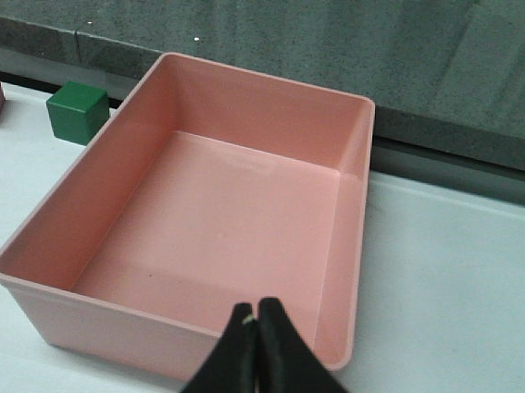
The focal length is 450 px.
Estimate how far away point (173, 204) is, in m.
0.474
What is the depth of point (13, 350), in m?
0.350
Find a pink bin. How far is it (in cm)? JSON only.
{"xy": [215, 196], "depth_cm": 49.1}
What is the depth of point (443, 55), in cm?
59.6
